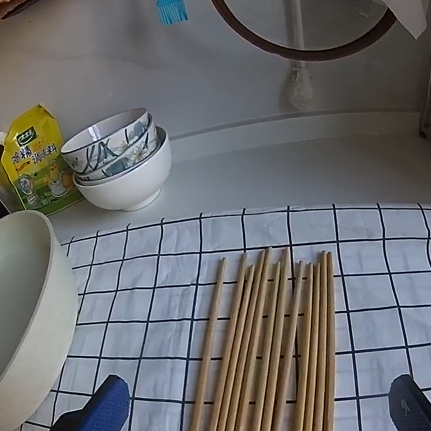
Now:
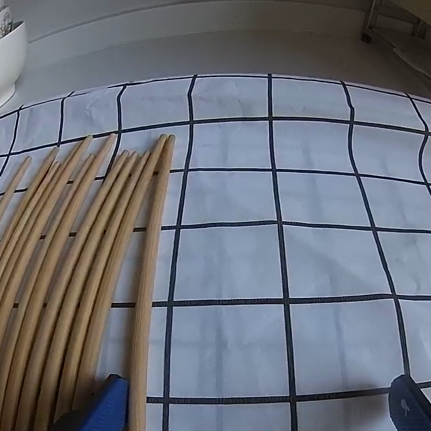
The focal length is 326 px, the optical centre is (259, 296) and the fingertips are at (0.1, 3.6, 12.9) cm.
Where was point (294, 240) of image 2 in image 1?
[406, 315]
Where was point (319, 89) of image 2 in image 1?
[408, 216]
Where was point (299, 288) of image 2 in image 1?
[411, 341]
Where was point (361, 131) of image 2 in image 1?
out of view
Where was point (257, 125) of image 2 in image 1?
[376, 243]
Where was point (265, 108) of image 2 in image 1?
[380, 233]
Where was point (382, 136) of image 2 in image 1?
out of view
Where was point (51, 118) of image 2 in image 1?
[233, 230]
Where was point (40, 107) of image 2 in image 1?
[222, 219]
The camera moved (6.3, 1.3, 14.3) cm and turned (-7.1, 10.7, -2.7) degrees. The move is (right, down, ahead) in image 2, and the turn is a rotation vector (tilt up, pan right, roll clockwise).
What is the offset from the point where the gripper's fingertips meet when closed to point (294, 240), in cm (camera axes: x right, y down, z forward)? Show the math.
In image 1: (406, 315)
Lens distortion: too large to triangulate
Depth ≈ 14.5 cm
Right of the camera = (x − centre x) × depth ÷ focal length = (294 − 259) × 14.5 ÷ 326 = 1.6 cm
Down from the camera = (y − centre y) × depth ÷ focal length = (240 − 296) × 14.5 ÷ 326 = -2.5 cm
Offset = (right, down, depth) − fingertips = (1.6, -2.5, 14.5) − (0.1, 3.6, 12.9) = (1.5, -6.1, 1.6) cm
Is that point where the fingertips would close? no
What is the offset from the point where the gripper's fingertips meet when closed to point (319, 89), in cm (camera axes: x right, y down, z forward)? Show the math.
In image 1: (408, 216)
Lens distortion: too large to triangulate
Depth ≈ 16.5 cm
Right of the camera ≈ 3.6 cm
Down from the camera ≈ -12.4 cm
Offset = (right, down, depth) − fingertips = (3.6, -12.4, 16.5) − (0.1, 3.6, 12.9) = (3.5, -16.0, 3.6) cm
Is that point where the fingertips would close? no
